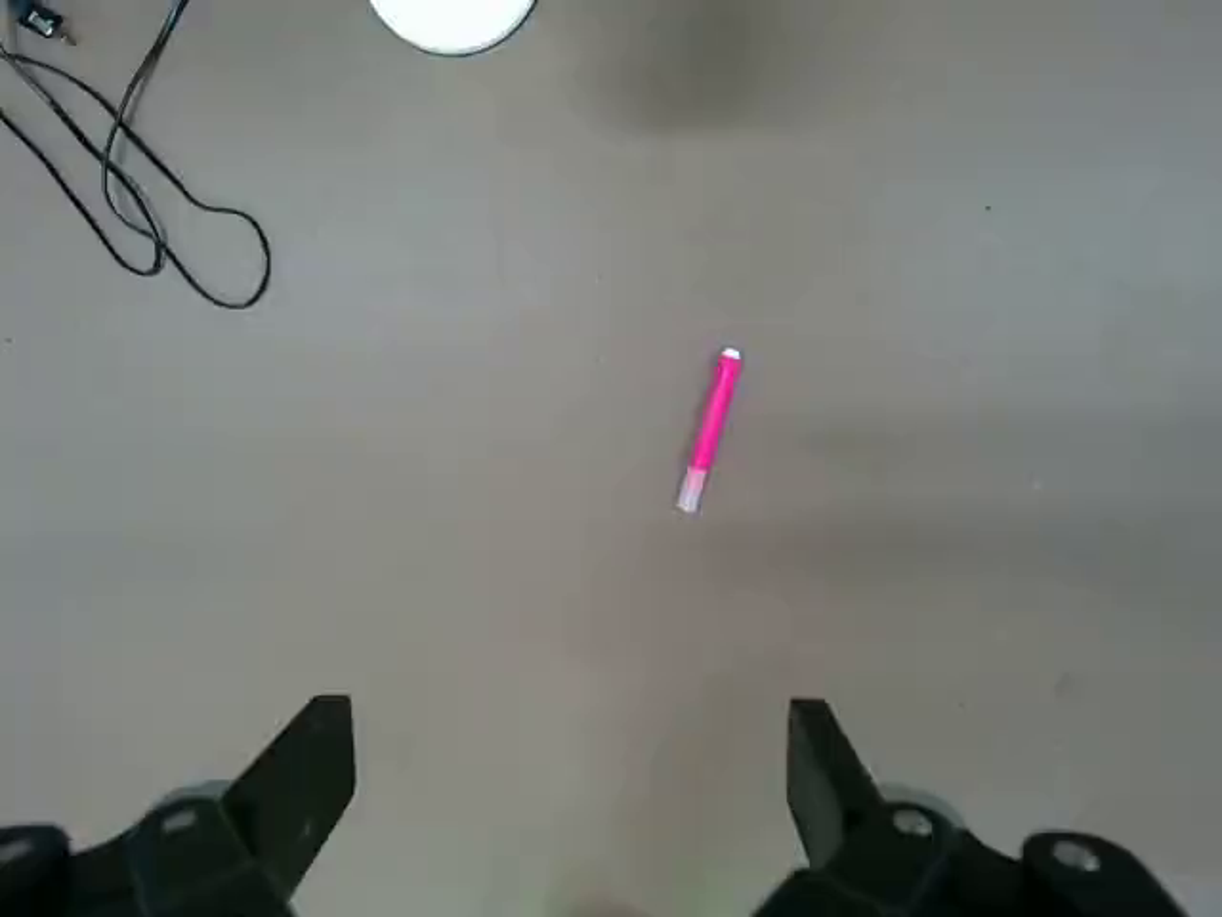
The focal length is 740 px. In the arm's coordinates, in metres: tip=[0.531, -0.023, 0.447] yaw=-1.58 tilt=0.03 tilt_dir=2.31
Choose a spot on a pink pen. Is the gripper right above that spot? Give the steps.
Pink pen: pixel (707, 430)
Spot straight below the gripper: (624, 451)
Offset right in the picture ≈ 0.065 m
Offset up in the picture ≈ 0.018 m
Picture right, in the arm's axes = (cos(yaw), sin(yaw)) = (cos(-1.58), sin(-1.58)) = (-0.009, -1.000)
Picture up, in the arm's axes = (-sin(yaw), cos(yaw)) = (1.000, -0.009)
Move = offset right × picture right + offset up × picture up = 0.065 × (-0.009, -1.000) + 0.018 × (1.000, -0.009) = (0.017, -0.065) m
New position = tip + move = (0.531, -0.023) + (0.017, -0.065) = (0.548, -0.088) m
Length of the move = √(0.017² + (-0.065)²) = 0.067 m
Lined up (within 0.02 m)? 0.067 ≥ 0.02, so no
